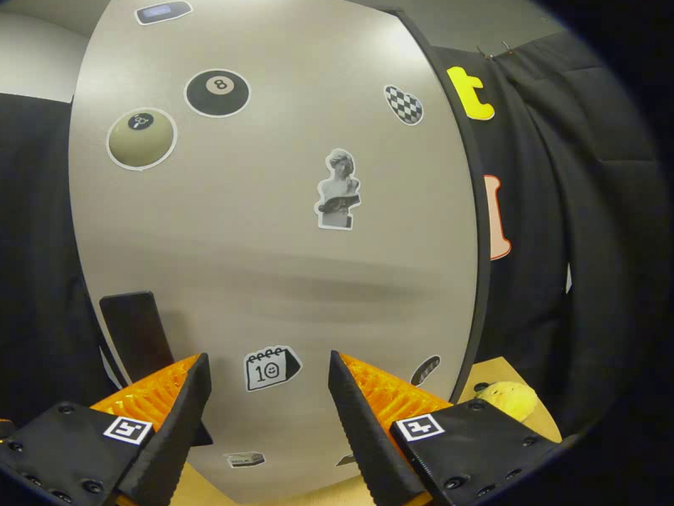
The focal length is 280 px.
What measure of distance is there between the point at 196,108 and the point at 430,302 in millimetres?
247

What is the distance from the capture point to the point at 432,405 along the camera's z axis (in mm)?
89

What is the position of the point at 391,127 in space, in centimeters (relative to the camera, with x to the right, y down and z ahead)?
(5.0, -11.0, 19.1)

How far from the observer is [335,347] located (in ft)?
0.61

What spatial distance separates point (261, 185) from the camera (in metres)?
0.14

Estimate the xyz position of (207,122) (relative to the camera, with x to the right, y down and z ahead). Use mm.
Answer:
(-70, -86, 124)

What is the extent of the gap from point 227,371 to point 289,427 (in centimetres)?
9.1

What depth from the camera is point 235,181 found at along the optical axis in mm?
137

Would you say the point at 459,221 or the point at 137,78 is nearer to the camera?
the point at 137,78

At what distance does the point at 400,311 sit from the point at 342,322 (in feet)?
0.19

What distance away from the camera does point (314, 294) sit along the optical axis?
0.561 feet

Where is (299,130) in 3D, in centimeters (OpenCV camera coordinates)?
(-1.9, -8.8, 15.4)

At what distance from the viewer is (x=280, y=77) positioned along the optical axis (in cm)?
14.3

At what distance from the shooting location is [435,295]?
0.23 metres

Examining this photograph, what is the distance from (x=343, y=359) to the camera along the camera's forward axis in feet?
0.45

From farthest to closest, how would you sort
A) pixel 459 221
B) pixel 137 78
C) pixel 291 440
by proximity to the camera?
pixel 459 221 → pixel 291 440 → pixel 137 78

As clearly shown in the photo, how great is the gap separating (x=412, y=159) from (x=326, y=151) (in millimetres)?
81

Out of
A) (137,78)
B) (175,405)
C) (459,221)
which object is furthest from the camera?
(459,221)

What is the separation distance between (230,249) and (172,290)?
0.04m

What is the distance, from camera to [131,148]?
0.342ft

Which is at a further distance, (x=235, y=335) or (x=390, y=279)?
(x=390, y=279)

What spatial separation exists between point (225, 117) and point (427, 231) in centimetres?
17.9

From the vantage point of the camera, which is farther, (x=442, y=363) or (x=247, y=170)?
(x=442, y=363)
